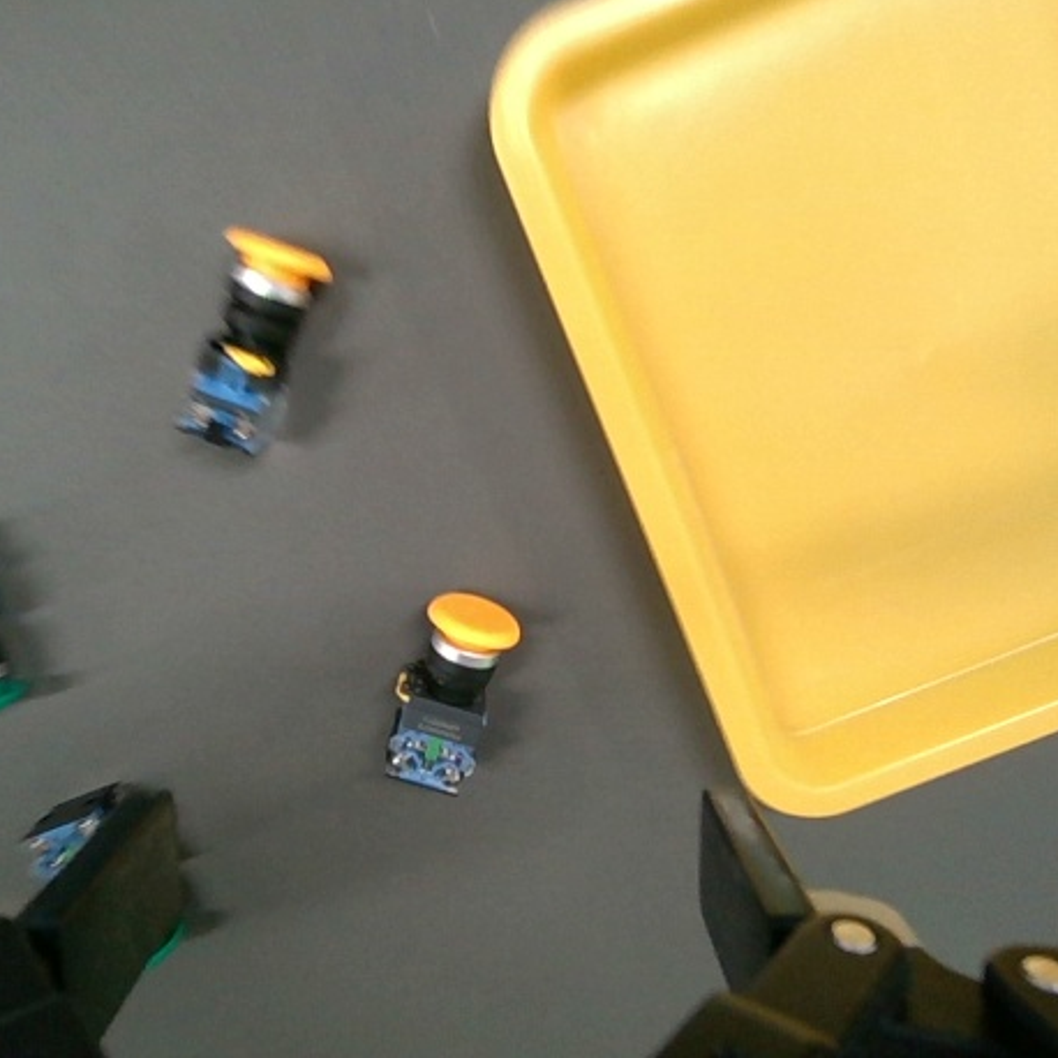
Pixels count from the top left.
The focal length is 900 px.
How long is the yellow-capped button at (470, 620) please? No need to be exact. around 4 cm
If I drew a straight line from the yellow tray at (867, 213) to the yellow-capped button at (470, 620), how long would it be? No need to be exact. around 22 cm
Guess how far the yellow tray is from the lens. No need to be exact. around 35 cm
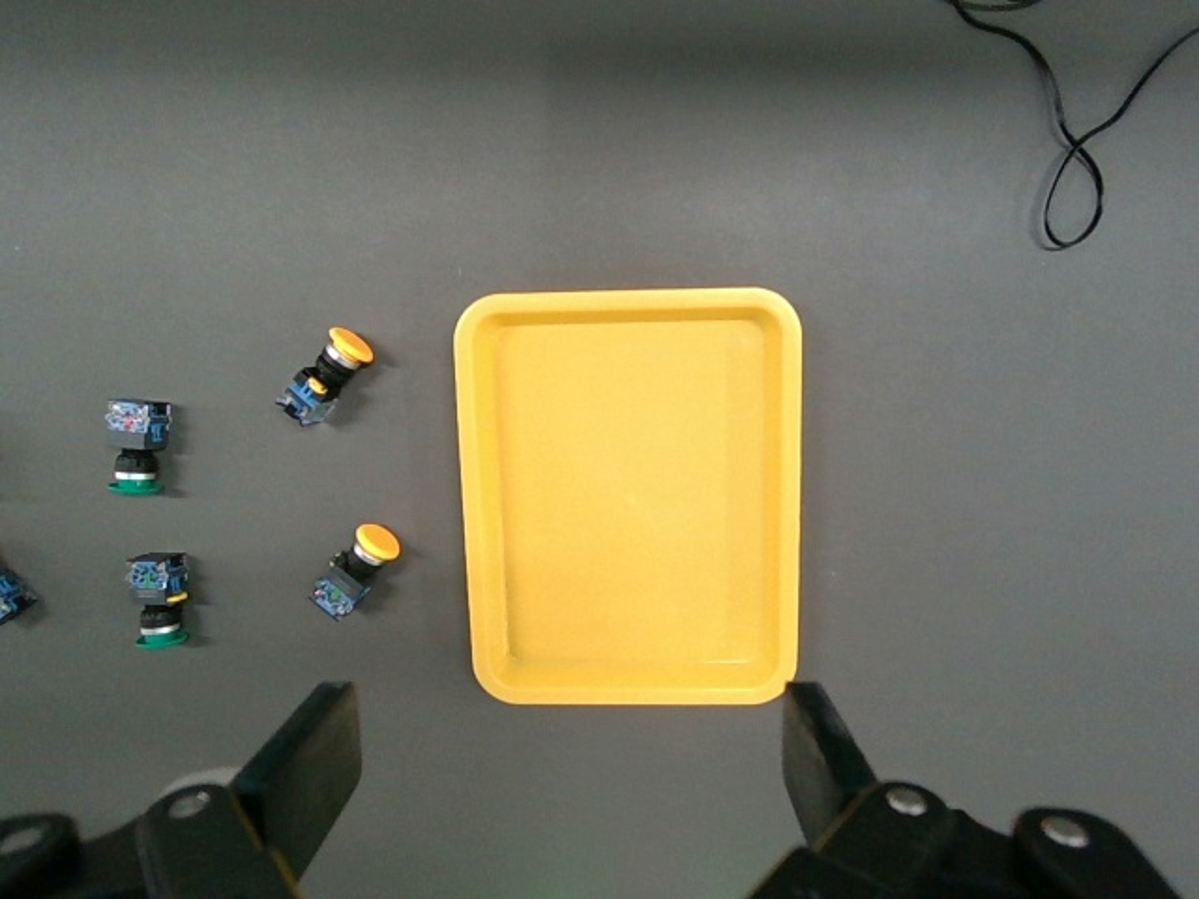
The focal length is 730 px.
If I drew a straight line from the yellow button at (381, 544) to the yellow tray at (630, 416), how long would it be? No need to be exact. around 23 cm
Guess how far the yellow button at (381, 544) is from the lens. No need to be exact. around 60 cm
